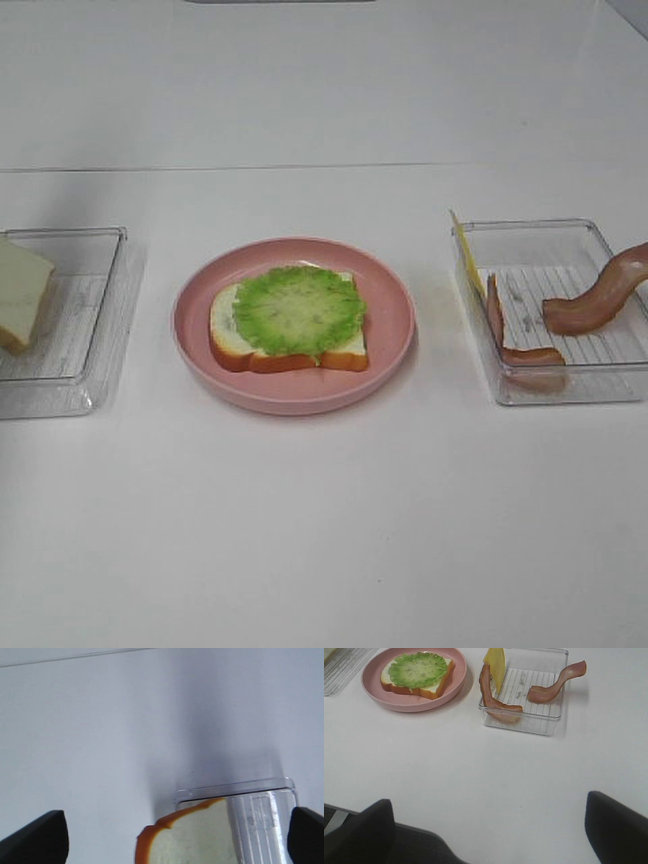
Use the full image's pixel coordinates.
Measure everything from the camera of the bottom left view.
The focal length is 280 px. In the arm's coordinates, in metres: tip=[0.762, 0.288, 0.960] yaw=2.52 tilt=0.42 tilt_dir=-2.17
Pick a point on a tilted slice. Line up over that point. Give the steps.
Tilted slice: pixel (193, 857)
Spot straight below the gripper: (175, 789)
Error right in the image ~ 0.019 m
Error up in the image ~ -0.061 m
Image right, in the arm's axes = (cos(yaw), sin(yaw)) = (cos(2.52), sin(2.52)) = (-0.813, 0.582)
Image up, in the arm's axes = (-sin(yaw), cos(yaw)) = (-0.582, -0.813)
Move = error right * image right + error up * image up = 0.019 * (-0.813, 0.582) + (-0.061) * (-0.582, -0.813) = (0.020, 0.061) m
New position = tip + move = (0.762, 0.288) + (0.020, 0.061) = (0.782, 0.349) m
Length of the move = sqrt(0.020**2 + 0.061**2) = 0.064 m
Already lined up (within 0.02 m)? 0.064 >= 0.02, so no
